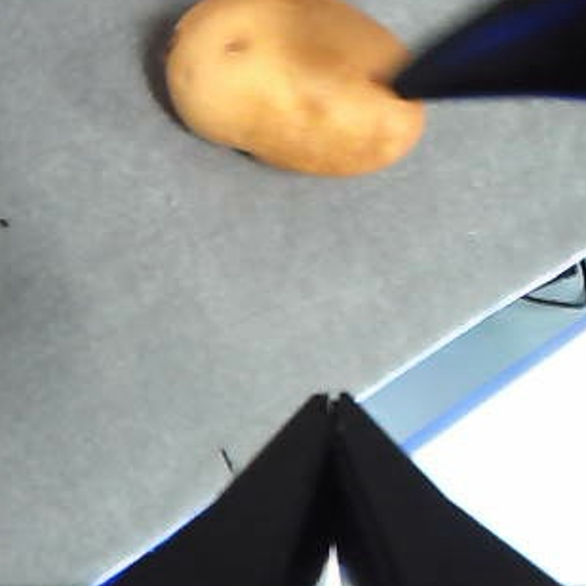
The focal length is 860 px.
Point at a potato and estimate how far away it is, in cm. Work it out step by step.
Position in the image: (280, 71)
Edge pixels: (175, 29), (423, 127)
Apparent span = sqrt((423 - 175)**2 + (127 - 29)**2) = 267 px
True span ~ 9.2 cm
Depth = focal length * true span / apparent span = 860 * 9.2 / 267 = 29.6 cm
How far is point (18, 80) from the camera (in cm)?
29.1
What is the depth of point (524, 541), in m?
0.345
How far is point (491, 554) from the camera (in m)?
0.084
